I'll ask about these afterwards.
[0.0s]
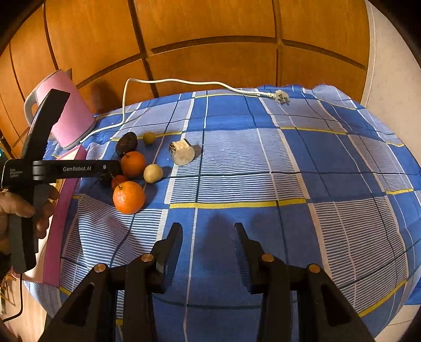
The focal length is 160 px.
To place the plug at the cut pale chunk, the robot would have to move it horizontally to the left in the image.
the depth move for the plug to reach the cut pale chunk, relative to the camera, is closer
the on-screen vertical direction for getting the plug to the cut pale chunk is down
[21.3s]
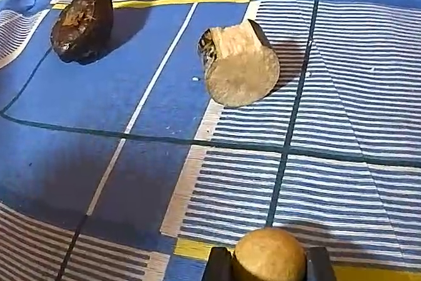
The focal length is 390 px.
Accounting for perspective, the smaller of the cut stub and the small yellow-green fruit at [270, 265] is the small yellow-green fruit.
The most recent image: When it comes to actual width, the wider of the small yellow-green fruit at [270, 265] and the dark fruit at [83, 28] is the dark fruit.
